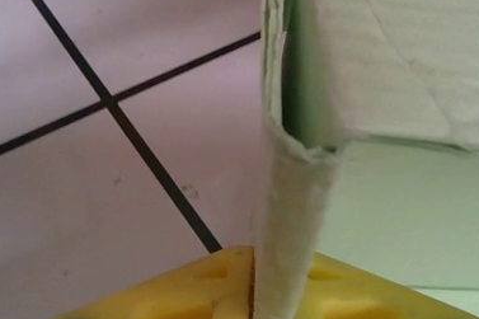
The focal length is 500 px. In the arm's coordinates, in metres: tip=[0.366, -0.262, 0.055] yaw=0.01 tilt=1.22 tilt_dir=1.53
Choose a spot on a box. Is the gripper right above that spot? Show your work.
Box: pixel (465, 61)
Spot straight below the gripper: (266, 272)
Offset right in the picture ≈ 0.014 m
Offset up in the picture ≈ 0.002 m
Picture right, in the arm's axes = (cos(yaw), sin(yaw)) = (cos(0.01), sin(0.01)) = (1.000, 0.010)
Picture up, in the arm's axes = (-sin(yaw), cos(yaw)) = (-0.010, 1.000)
Move = offset right × picture right + offset up × picture up = 0.014 × (1.000, 0.010) + 0.002 × (-0.010, 1.000) = (0.014, 0.002) m
New position = tip + move = (0.366, -0.262) + (0.014, 0.002) = (0.380, -0.260) m
Length of the move = √(0.014² + 0.002²) = 0.014 m
Lined up (within 0.02 m)? 0.014 < 0.02, so yes
